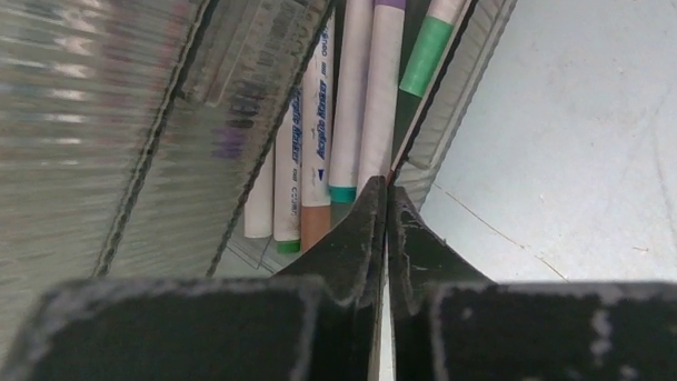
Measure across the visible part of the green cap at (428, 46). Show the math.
Real size: about 3.0 cm
Opposite edges: (409, 92), (440, 20)
Size in the image = sqrt((440 - 409)^2 + (92 - 20)^2) = 78 px
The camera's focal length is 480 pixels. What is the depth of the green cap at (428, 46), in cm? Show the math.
Distance = focal length * real size / size in the image = 480 * 3.0 / 78 = 18.5 cm
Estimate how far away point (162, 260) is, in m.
0.144
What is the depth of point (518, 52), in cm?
19.1
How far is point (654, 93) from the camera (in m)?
0.175
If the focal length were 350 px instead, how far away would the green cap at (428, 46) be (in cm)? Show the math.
Distance = focal length * real size / size in the image = 350 * 3.0 / 78 = 13.5 cm
